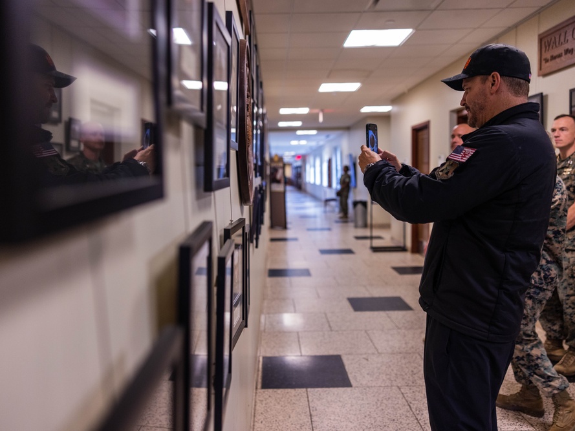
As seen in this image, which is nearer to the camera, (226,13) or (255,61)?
(226,13)

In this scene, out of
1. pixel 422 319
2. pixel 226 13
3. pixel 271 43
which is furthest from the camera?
pixel 271 43

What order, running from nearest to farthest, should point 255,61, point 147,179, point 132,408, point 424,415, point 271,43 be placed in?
1. point 132,408
2. point 147,179
3. point 424,415
4. point 255,61
5. point 271,43

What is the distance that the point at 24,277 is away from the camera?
28 centimetres

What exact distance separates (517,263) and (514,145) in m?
0.38

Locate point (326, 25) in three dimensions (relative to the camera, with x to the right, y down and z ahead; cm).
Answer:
(35, -173, 421)

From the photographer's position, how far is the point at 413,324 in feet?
12.8

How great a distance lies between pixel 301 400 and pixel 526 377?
47.9 inches

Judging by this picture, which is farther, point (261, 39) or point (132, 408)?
point (261, 39)

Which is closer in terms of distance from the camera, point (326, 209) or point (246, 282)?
point (246, 282)

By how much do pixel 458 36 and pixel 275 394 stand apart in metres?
3.83

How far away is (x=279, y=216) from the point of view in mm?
10498

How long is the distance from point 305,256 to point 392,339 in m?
3.53

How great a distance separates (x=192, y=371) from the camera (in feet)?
2.00

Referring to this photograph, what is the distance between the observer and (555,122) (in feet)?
10.5

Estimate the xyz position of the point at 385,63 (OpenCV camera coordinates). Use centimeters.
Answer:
(120, -188, 572)

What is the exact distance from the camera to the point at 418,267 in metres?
6.18

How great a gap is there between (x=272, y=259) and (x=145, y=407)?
21.3 ft

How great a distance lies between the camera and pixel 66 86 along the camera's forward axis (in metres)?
0.61

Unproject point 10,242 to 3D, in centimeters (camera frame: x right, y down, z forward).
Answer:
(-14, 1, 24)

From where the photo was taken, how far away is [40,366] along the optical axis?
300 millimetres

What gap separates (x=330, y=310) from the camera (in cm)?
433

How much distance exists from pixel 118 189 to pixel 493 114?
1.54 meters
